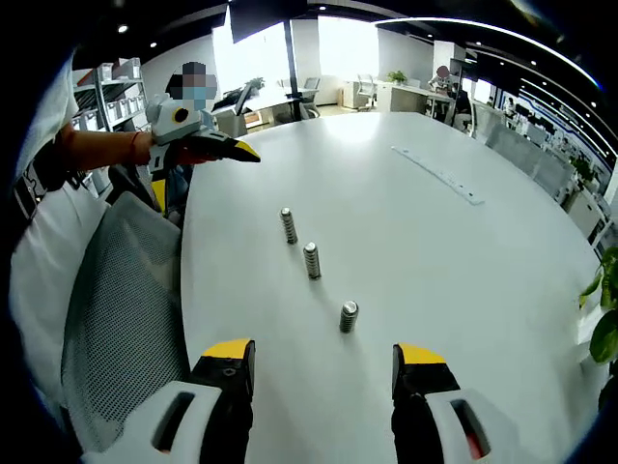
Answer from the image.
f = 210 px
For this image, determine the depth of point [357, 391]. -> 16.9 cm
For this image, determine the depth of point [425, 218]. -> 32.3 cm
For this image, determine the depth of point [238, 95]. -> 193.2 cm
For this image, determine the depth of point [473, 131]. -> 127.7 cm
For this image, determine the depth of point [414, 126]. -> 70.1 cm
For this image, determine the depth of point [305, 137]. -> 60.0 cm
